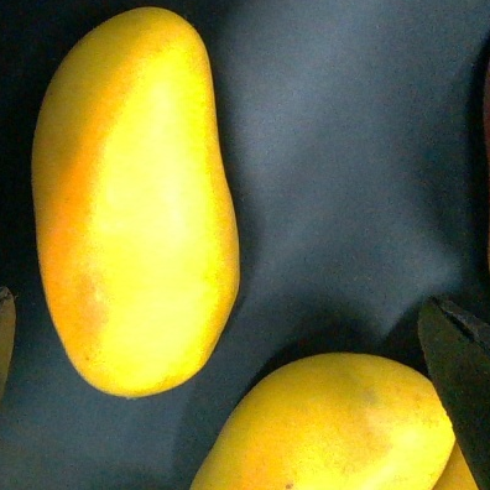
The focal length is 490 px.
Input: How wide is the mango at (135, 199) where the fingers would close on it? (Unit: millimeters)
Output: ~60 millimeters
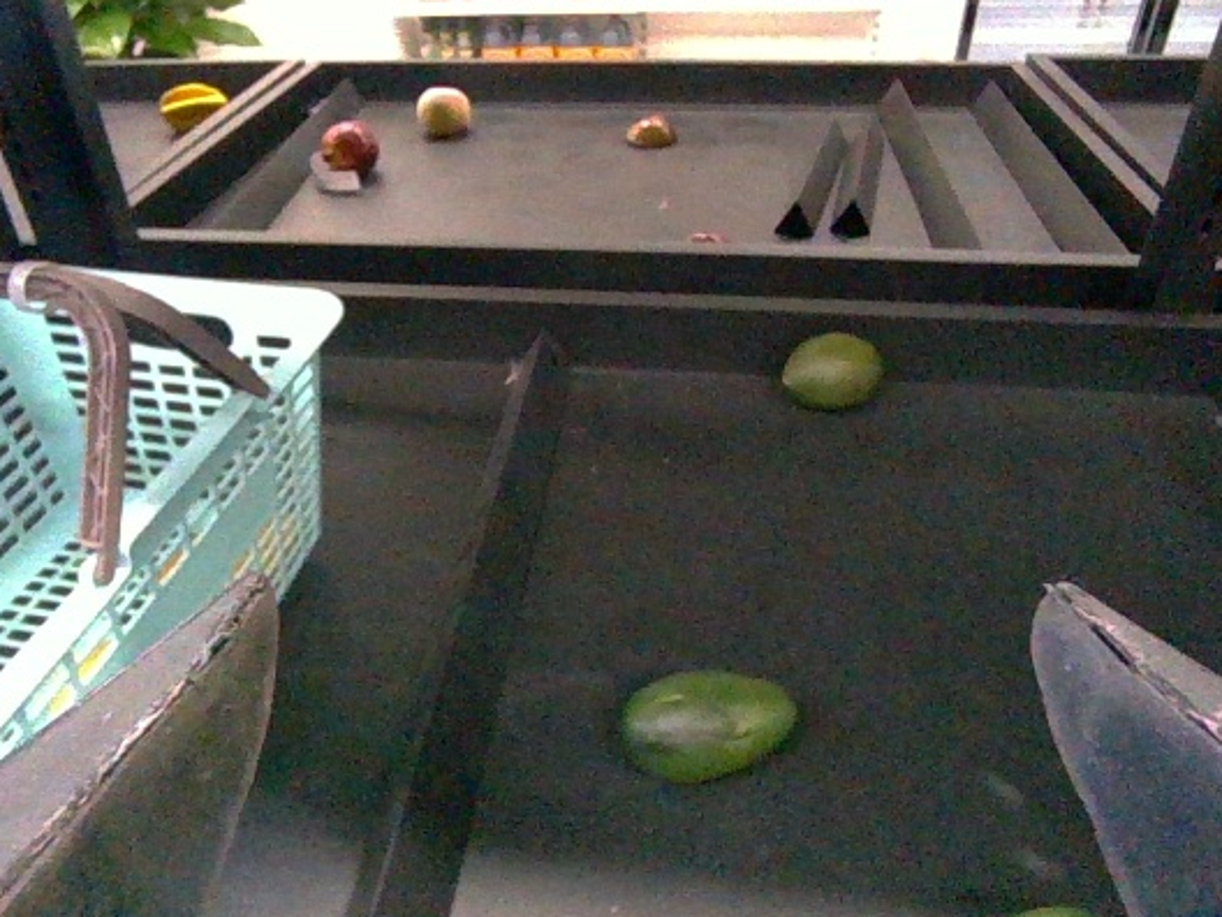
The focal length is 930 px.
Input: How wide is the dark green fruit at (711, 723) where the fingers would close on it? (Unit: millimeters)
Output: ~60 millimeters
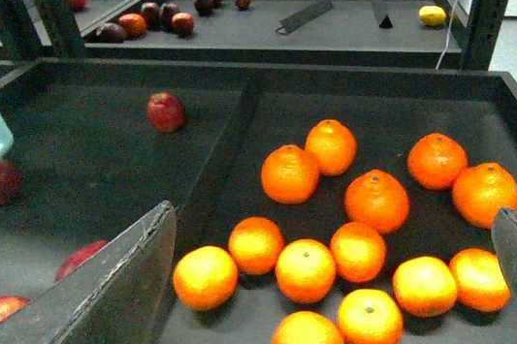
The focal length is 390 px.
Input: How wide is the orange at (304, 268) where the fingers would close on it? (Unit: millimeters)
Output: ~78 millimeters
